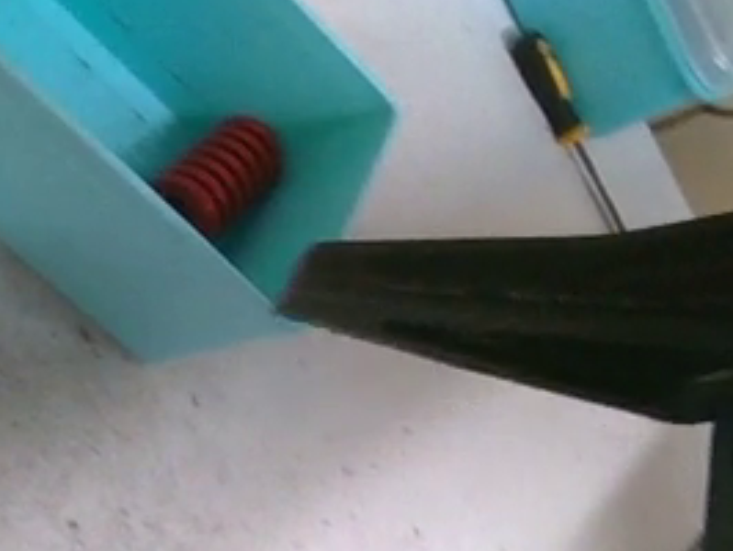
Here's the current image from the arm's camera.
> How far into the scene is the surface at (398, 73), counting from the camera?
50.4 centimetres.
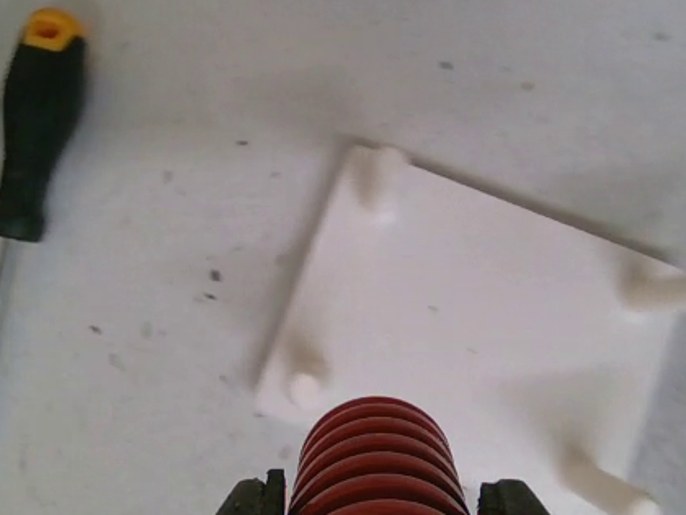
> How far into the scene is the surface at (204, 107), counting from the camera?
29.1 centimetres.
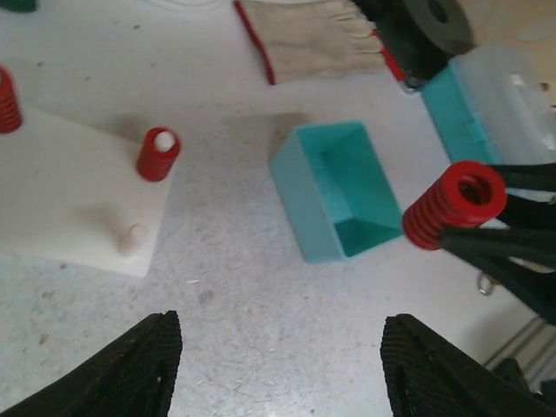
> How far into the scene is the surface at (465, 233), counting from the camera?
15.5 centimetres.
